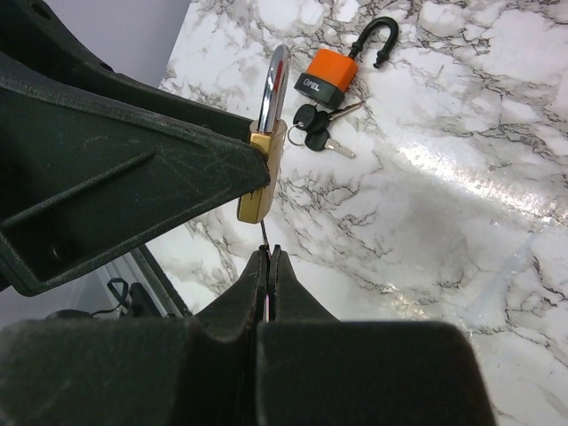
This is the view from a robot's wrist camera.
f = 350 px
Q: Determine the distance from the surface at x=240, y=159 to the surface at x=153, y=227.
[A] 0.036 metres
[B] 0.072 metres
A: [A]
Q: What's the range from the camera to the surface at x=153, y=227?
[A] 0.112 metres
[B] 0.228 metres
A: [A]
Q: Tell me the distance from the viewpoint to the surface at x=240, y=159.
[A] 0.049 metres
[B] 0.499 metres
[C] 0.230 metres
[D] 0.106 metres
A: [D]
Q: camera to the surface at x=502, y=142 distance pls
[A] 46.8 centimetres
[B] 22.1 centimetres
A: [B]
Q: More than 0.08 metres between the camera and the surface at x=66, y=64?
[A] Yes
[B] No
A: [A]
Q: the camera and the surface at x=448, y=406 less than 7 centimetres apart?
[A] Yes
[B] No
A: [A]
